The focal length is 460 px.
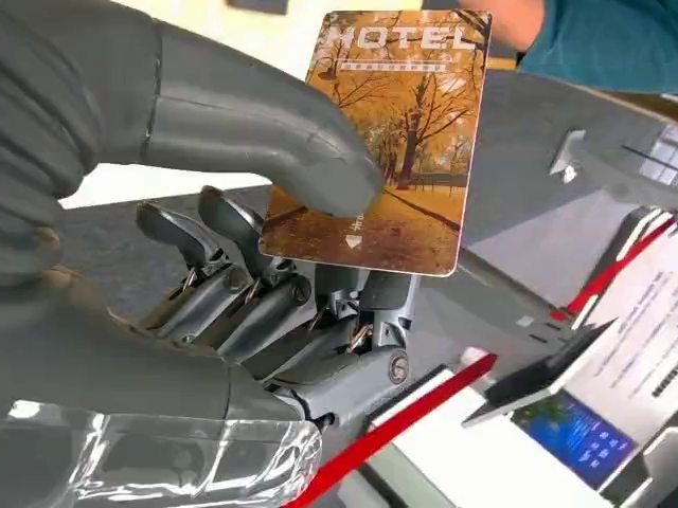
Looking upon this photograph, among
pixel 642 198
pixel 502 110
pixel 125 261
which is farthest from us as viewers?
pixel 642 198

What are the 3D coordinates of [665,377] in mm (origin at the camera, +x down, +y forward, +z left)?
(1533, 5324, -4055)

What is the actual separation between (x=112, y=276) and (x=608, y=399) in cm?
634.0

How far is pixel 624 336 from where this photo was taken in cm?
564.7

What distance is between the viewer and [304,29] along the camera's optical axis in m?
0.43

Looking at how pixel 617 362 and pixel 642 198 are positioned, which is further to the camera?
pixel 617 362

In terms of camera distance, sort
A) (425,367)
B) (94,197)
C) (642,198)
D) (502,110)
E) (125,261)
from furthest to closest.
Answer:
(425,367) → (642,198) → (502,110) → (125,261) → (94,197)

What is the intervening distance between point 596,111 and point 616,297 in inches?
138.03

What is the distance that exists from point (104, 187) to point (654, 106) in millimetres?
2234

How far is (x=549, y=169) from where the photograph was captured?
3.17m

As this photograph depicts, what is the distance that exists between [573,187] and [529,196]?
86.6 centimetres

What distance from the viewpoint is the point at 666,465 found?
4.92 m

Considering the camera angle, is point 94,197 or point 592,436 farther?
point 592,436

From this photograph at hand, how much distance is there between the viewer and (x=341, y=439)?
323.1cm

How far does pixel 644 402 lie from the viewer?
5473 millimetres

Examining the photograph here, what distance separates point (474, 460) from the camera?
296.6 cm

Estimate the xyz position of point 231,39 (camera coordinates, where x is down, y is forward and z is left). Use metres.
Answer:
(-0.178, 0.388, 0.088)

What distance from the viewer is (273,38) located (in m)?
0.41

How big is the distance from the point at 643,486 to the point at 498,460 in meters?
3.38

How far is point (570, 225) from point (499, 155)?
2.15 metres

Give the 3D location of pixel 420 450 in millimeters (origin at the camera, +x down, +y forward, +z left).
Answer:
(1319, 3019, -547)

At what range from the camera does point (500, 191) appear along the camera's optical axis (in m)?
2.80

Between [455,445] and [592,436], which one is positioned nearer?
[455,445]
